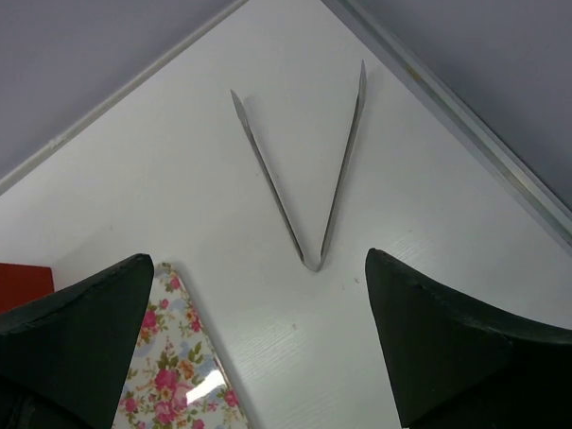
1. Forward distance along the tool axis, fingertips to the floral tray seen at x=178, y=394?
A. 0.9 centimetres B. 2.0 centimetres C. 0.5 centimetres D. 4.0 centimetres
D
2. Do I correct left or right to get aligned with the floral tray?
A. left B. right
A
